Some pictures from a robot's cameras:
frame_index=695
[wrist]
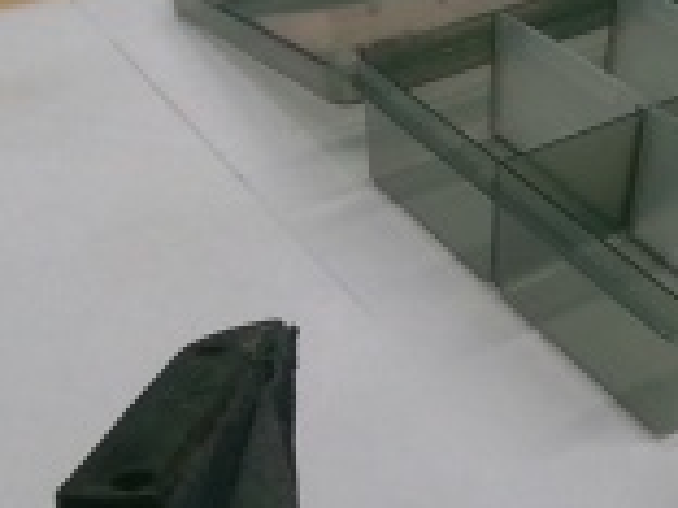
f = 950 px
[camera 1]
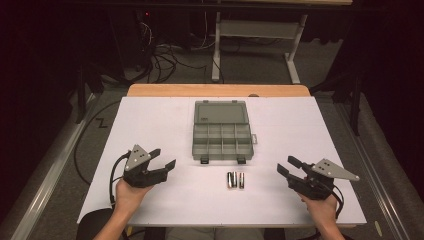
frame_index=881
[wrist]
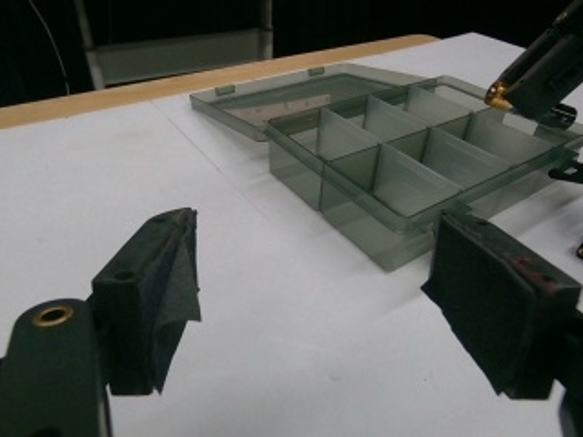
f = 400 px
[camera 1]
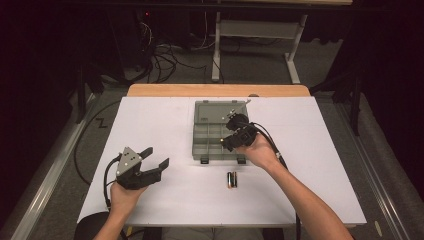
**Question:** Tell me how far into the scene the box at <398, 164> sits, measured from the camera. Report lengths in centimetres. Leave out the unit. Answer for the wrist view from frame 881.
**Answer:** 25

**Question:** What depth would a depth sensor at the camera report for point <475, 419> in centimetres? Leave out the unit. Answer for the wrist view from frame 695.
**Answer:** 21

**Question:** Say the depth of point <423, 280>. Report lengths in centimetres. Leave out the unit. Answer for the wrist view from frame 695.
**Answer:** 25

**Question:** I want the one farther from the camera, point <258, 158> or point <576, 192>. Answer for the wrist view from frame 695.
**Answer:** point <258, 158>

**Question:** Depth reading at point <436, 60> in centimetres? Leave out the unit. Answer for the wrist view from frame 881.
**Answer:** 53

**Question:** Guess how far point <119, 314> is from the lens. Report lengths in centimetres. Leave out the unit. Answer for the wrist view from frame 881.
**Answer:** 7

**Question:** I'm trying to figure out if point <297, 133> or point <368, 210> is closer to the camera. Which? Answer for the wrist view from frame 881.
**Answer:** point <368, 210>

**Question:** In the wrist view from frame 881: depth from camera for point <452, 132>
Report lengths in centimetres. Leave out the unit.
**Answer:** 30

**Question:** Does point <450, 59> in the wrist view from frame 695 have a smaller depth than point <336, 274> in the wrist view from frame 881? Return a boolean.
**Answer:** false

